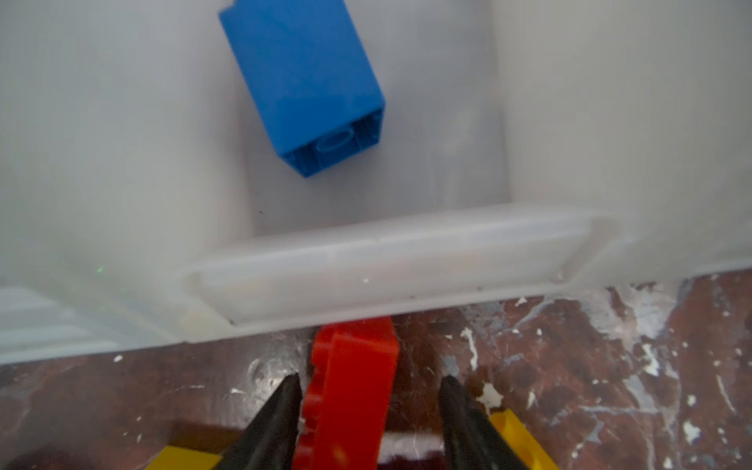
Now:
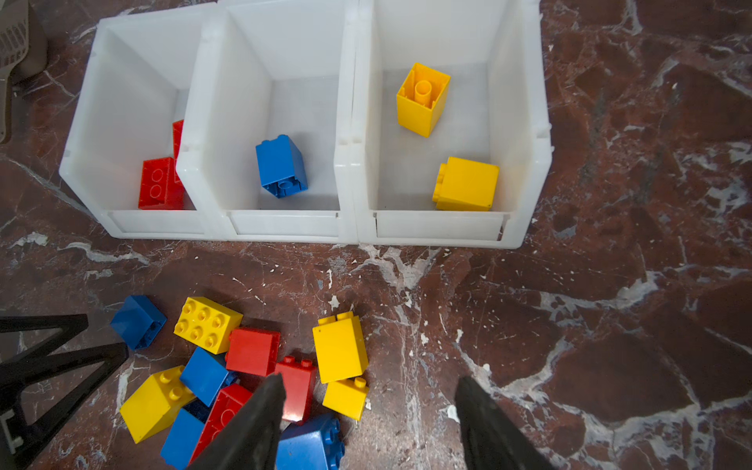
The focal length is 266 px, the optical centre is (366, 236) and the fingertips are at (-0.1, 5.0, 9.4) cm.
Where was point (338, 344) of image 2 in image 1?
out of view
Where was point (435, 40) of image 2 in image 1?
out of view
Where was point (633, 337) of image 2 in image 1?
out of view
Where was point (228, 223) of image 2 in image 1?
[197, 304]
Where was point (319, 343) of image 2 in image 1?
out of view
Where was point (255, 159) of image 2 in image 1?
[231, 63]
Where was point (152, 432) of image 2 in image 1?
out of view
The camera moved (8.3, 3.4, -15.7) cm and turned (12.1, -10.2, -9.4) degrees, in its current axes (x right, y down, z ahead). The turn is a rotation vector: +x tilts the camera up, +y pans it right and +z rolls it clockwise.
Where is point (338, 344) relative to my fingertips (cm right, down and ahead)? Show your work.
Same point in image 1: out of view, so can't triangulate
Estimated depth ≈ 20.0 cm
Right of the camera ≈ -2.1 cm
Down from the camera ≈ 7.6 cm
Offset = (right, down, depth) - fingertips = (-2.1, 7.6, 20.0) - (-0.1, 5.0, 9.4) = (-2.0, 2.6, 10.6) cm
Would closing now pinch that exact spot? no
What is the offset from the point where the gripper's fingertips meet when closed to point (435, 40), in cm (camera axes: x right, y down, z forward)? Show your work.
Same point in image 1: out of view, so can't triangulate
Estimated depth ≈ 23.3 cm
Right of the camera ≈ 6.0 cm
Down from the camera ≈ -16.1 cm
Offset = (right, down, depth) - fingertips = (6.0, -16.1, 23.3) - (-0.1, 5.0, 9.4) = (6.1, -21.1, 13.9) cm
Would closing now pinch that exact spot? no
